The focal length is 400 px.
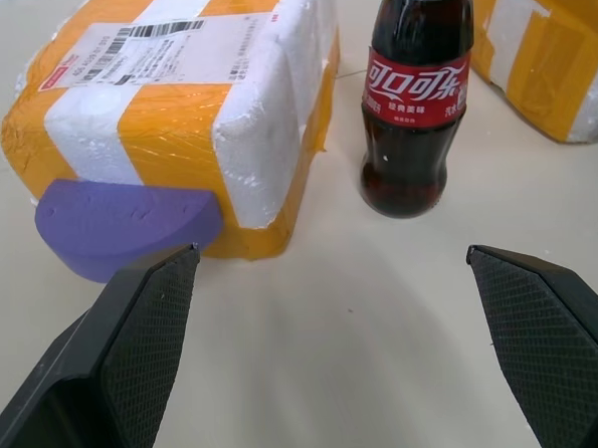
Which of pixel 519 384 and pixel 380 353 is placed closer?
pixel 519 384

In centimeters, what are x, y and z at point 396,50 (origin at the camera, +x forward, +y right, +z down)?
(18.0, 4.4, -7.9)

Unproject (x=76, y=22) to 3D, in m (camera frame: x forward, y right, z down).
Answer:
(0.243, -0.137, -0.124)

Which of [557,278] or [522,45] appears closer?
[557,278]

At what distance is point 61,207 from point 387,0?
0.19 m

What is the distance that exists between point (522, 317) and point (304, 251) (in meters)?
0.18

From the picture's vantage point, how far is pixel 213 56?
8.00 inches

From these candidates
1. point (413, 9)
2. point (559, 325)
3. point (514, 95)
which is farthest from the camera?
point (514, 95)

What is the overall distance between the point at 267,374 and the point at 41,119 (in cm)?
16.8

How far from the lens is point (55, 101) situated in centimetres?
19.3

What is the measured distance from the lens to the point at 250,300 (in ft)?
0.76

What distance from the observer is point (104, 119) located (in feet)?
0.61

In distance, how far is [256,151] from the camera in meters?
0.19

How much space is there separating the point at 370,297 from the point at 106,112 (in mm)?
167

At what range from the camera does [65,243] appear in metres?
0.19

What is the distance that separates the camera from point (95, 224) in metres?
0.20

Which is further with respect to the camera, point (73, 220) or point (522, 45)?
point (522, 45)

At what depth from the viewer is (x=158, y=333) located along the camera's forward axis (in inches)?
2.93

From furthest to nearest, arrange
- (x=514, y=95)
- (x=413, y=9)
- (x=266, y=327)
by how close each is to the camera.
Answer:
(x=514, y=95) > (x=266, y=327) > (x=413, y=9)

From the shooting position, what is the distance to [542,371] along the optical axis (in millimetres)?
71

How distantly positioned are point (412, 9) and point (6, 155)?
21.5cm

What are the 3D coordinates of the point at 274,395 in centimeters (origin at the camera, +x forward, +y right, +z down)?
(19.6, -1.2, 8.5)

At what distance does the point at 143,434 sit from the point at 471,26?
0.648 feet
